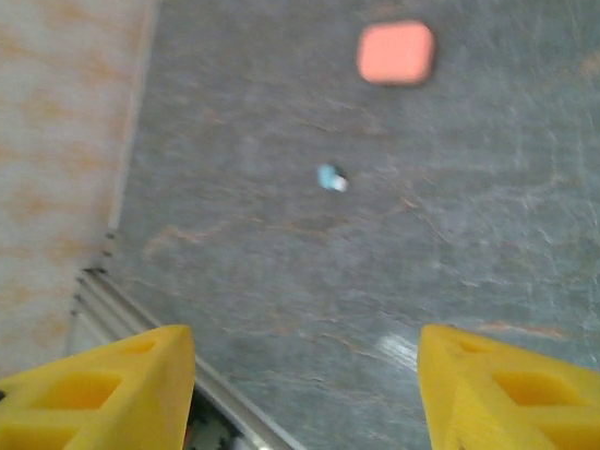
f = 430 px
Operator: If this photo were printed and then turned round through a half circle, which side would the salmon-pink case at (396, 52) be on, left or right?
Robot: Left.
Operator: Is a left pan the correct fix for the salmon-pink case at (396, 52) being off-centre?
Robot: No.
